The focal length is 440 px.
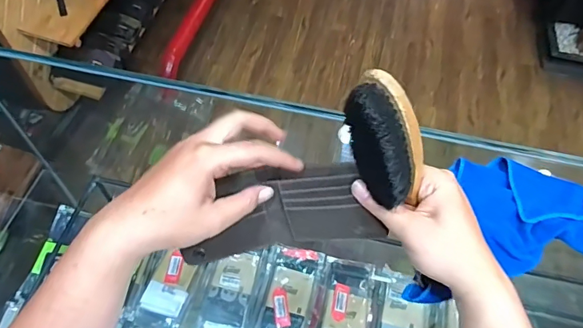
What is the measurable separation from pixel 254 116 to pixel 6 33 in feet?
4.905

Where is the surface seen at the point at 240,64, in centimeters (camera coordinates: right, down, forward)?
(-28.8, -55.9, 245.5)

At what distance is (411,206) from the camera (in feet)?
1.350

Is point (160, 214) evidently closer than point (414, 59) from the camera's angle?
Yes

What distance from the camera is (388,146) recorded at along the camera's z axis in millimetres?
327

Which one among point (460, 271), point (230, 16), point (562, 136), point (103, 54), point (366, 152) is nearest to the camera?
point (366, 152)

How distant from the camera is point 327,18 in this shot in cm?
272.2

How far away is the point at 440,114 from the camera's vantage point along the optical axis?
2.316 m

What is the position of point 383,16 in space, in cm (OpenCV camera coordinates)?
(58.3, -93.0, 275.2)

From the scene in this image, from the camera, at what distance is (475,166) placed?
55.5 centimetres

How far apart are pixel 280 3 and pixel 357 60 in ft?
2.318

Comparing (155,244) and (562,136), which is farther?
(562,136)

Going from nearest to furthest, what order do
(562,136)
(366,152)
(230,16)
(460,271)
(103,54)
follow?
(366,152), (460,271), (103,54), (562,136), (230,16)

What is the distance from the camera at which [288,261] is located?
3.070 ft

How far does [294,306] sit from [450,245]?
1.788 ft

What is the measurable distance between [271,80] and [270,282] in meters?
1.608

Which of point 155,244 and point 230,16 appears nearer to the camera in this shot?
point 155,244

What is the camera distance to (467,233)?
0.393m

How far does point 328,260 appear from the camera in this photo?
3.144 feet

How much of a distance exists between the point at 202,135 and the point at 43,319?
19.9 cm

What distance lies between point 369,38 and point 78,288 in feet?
8.118

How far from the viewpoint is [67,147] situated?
203.4cm

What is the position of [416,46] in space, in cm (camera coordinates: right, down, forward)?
(72.5, -68.5, 252.9)
